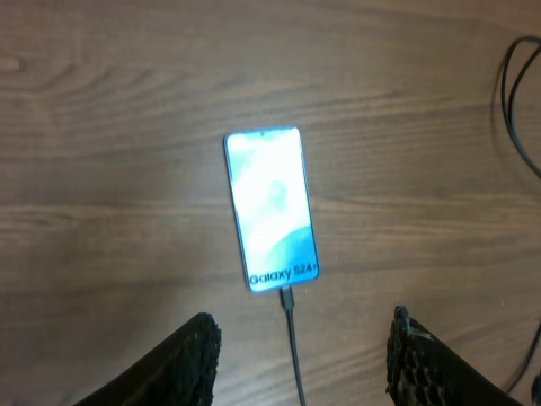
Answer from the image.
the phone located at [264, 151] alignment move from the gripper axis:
left by 4 cm, down by 4 cm
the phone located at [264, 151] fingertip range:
28 cm
